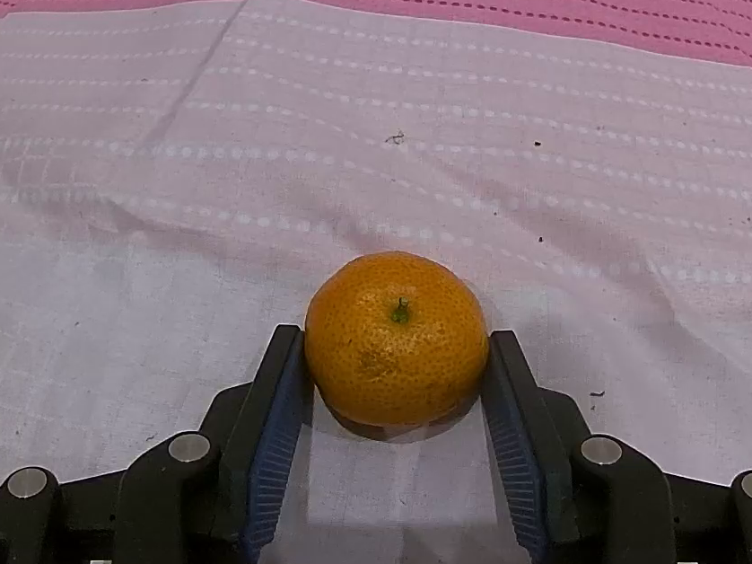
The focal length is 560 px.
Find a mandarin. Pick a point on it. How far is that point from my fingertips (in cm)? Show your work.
Where the fingertips would meet: at (394, 354), depth ≈ 12.9 cm
Mandarin: at (396, 337), depth ≈ 10.0 cm
Forward = object depth - fingertip depth = 10.0 - 12.9 = -2.9 cm
Right of the fingertips ≈ 0.0 cm
Down from the fingertips ≈ -1.2 cm
Straight-line distance = sqrt(forward^2 + right^2 + down^2) = sqrt((-2.9)^2 + 0.0^2 + (-1.2)^2) = 3.1 cm
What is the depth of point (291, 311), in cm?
13.1
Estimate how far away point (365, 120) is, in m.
0.176
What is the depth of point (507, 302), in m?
0.136
